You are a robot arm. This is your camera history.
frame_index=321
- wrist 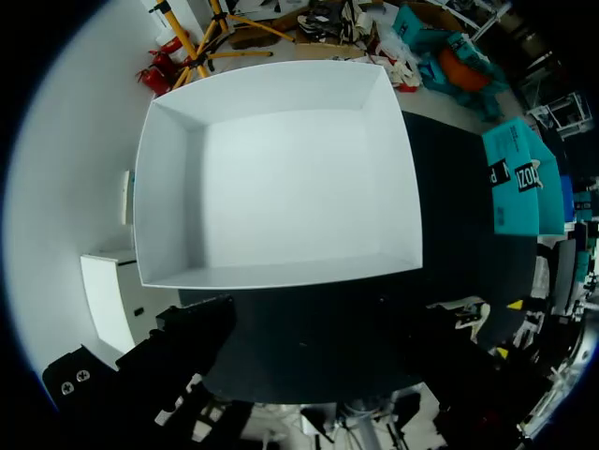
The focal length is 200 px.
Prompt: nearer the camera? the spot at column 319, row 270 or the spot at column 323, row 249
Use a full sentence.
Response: Of the two, the spot at column 319, row 270 and the spot at column 323, row 249, the one nearest the camera is the spot at column 319, row 270.

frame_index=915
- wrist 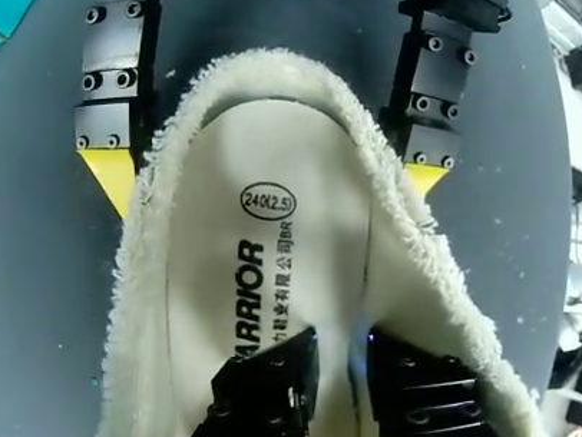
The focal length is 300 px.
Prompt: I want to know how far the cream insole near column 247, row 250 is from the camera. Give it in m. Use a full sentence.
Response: The cream insole near column 247, row 250 appears at a camera distance of 0.096 meters.

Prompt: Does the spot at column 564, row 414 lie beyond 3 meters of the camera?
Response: no

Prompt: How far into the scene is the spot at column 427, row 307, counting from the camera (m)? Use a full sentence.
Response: The picture puts the spot at column 427, row 307 at a depth of 0.083 meters.

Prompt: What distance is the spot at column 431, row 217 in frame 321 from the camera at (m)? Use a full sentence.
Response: The depth of the spot at column 431, row 217 in frame 321 is 0.349 meters.

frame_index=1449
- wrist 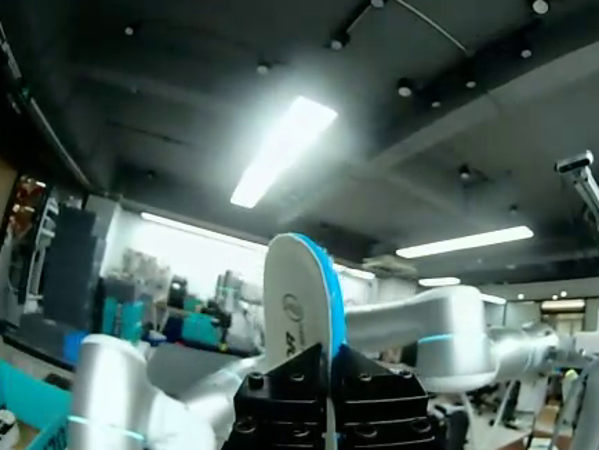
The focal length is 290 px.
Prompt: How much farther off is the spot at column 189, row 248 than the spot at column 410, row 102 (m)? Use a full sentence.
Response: The spot at column 189, row 248 is more remote from the camera than the spot at column 410, row 102 by 2.936 meters.

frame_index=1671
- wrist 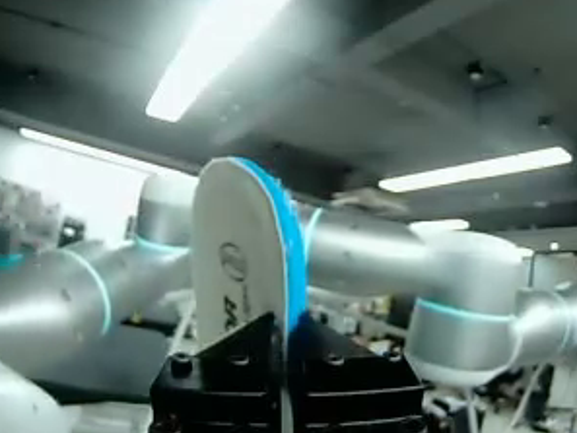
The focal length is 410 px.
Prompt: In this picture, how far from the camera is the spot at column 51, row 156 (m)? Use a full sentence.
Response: From the viewpoint of this photo, the spot at column 51, row 156 is 4.928 meters away.

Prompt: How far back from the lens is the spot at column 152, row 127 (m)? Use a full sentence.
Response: The z-distance from the camera to the spot at column 152, row 127 is 5.042 meters.

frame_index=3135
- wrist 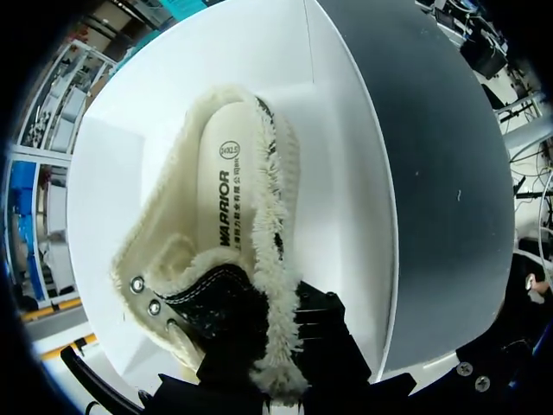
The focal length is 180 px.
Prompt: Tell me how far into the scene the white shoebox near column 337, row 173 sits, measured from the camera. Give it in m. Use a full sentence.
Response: The distance between the lens and the white shoebox near column 337, row 173 is 0.178 meters.

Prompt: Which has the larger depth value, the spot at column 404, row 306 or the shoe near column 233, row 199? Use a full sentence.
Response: Of the spot at column 404, row 306 and the shoe near column 233, row 199, the more remote from the camera is the spot at column 404, row 306.

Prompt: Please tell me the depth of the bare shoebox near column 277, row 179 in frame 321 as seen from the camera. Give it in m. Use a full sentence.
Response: The camera is separated from the bare shoebox near column 277, row 179 in frame 321 by 0.339 meters.

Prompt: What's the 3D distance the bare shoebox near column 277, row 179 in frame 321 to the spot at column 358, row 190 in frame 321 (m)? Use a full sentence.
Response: The Euclidean distance from the bare shoebox near column 277, row 179 in frame 321 to the spot at column 358, row 190 in frame 321 measures 0.145 meters.

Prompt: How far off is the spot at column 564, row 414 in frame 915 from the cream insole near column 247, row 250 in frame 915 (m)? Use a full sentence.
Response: The vector from the cream insole near column 247, row 250 in frame 915 to the spot at column 564, row 414 in frame 915 has a length of 2.477 meters.

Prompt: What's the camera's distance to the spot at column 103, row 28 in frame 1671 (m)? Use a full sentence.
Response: Along the camera's viewing axis, the spot at column 103, row 28 in frame 1671 is 3.193 meters out.

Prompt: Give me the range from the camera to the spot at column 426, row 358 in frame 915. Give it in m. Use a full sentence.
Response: From the lens, the spot at column 426, row 358 in frame 915 is about 0.080 meters away.

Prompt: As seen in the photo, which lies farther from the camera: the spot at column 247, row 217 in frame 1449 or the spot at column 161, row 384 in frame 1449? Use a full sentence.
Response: From the camera's viewpoint, the farther of the spot at column 247, row 217 in frame 1449 and the spot at column 161, row 384 in frame 1449 is the spot at column 247, row 217 in frame 1449.

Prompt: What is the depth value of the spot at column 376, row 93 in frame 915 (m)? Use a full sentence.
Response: The spot at column 376, row 93 in frame 915 sits 0.130 meters from the camera.

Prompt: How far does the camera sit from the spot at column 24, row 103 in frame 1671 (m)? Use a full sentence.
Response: The camera is separated from the spot at column 24, row 103 in frame 1671 by 4.458 meters.

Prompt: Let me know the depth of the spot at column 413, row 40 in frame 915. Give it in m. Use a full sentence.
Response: Measured from the camera, the spot at column 413, row 40 in frame 915 is 0.078 meters away.

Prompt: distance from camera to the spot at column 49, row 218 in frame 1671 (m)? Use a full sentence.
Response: The depth of the spot at column 49, row 218 in frame 1671 is 4.799 meters.

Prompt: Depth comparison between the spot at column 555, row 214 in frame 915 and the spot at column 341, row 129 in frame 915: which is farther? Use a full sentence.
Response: Of the spot at column 555, row 214 in frame 915 and the spot at column 341, row 129 in frame 915, the more remote from the camera is the spot at column 555, row 214 in frame 915.

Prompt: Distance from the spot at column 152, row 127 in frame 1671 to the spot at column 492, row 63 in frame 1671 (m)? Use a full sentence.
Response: Taking depth into account, the spot at column 492, row 63 in frame 1671 and the spot at column 152, row 127 in frame 1671 are 4.066 meters apart.

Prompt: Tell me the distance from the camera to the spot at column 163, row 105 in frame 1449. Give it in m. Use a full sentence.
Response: The range from the camera to the spot at column 163, row 105 in frame 1449 is 3.012 meters.

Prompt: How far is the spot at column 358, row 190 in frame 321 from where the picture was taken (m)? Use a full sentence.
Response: The spot at column 358, row 190 in frame 321 sits 0.343 meters from the camera.

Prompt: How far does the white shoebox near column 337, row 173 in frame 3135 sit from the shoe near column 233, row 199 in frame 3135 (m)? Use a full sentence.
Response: distance from the shoe near column 233, row 199 in frame 3135 to the white shoebox near column 337, row 173 in frame 3135 is roughly 0.114 meters

